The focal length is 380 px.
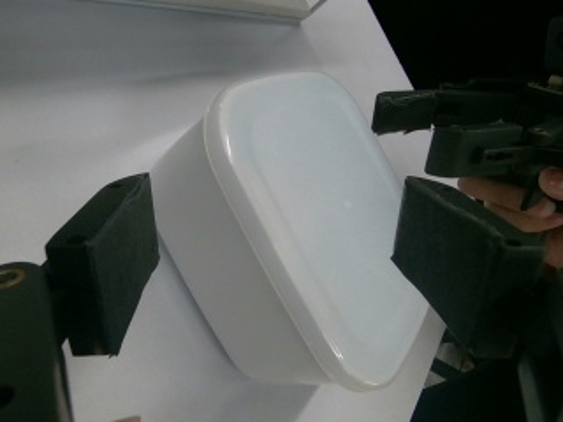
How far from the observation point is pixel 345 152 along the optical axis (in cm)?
17.8

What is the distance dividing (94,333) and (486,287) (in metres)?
0.078

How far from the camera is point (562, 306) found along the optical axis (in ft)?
0.221

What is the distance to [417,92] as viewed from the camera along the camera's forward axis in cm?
24.1

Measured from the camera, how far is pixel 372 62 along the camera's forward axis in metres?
0.458

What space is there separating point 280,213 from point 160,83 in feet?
0.389

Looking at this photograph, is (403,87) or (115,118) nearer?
(115,118)

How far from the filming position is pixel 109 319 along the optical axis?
75mm

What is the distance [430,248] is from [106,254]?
0.075m

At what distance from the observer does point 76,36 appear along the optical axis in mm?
171

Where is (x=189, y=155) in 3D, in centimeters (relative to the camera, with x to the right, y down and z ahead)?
(-3.2, -1.9, 13.2)

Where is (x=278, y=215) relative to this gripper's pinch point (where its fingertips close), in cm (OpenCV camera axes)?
(-0.2, -0.1, 1.6)

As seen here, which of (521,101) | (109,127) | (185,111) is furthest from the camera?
(521,101)

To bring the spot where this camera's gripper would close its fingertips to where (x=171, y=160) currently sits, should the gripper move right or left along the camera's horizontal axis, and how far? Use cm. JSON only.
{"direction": "left", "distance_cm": 4.3}

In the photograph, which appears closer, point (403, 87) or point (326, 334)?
point (326, 334)

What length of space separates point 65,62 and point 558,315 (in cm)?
19.1

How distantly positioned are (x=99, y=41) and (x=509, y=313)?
0.197 meters

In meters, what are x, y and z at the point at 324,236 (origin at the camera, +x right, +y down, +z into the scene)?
(0.015, 0.009, 0.142)

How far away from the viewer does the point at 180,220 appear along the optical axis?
148 millimetres

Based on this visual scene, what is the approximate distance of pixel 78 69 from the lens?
165 millimetres

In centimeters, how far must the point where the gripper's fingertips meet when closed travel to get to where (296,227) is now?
2.0

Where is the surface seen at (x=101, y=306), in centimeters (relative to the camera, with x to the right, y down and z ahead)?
(-3.6, 1.9, 7.2)

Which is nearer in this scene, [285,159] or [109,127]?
[285,159]

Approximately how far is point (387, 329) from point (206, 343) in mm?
76

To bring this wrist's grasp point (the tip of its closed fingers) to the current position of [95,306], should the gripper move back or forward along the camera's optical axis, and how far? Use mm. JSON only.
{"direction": "back", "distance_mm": 40}

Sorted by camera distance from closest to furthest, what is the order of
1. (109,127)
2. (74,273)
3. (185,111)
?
(74,273) → (109,127) → (185,111)

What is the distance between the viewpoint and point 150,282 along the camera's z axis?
156mm
